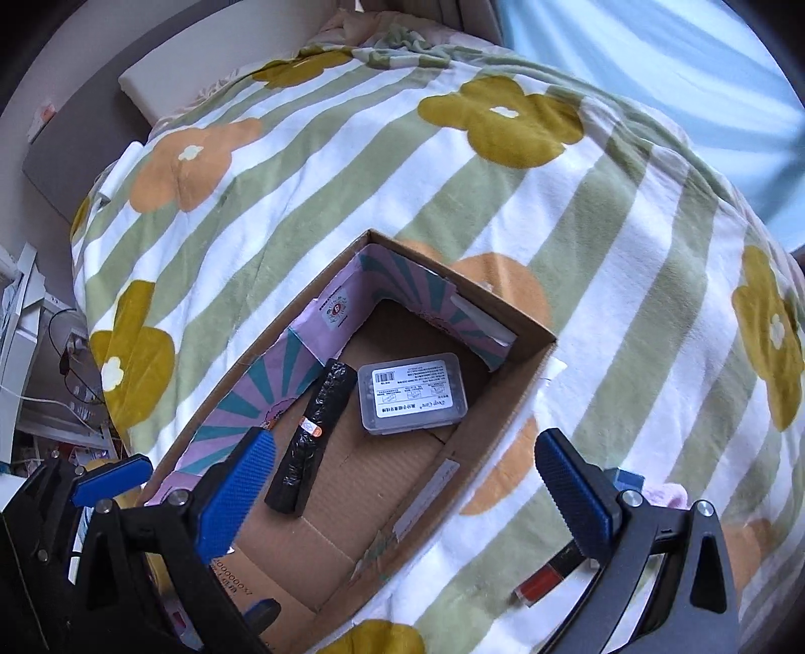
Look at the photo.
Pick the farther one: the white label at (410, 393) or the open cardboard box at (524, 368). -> That's the white label.
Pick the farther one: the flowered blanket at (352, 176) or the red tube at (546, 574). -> That's the flowered blanket.
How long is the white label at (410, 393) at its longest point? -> Best guess, 6.2 centimetres.
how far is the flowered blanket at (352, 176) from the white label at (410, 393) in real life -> Close to 29.2 centimetres.
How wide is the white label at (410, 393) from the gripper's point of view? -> Approximately 4.0 centimetres.
